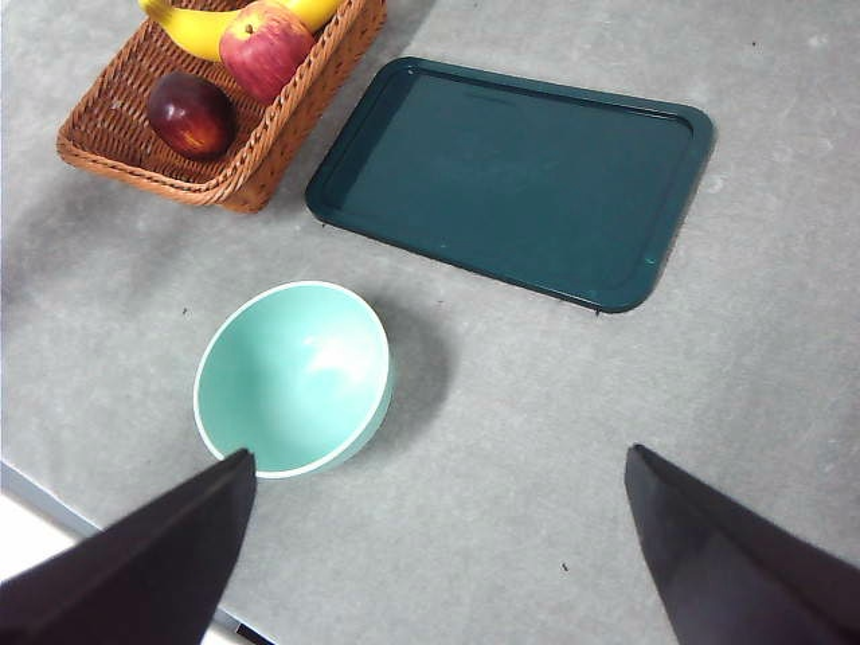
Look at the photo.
### If this photo were mirrored left to right, would the part of the bowl at x=293, y=382 end up on the left half? Return JSON.
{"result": "no"}

### Would a gripper nudging the bowl at x=293, y=382 straight to the image's closest side edge push it left or right? Return JSON.
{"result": "left"}

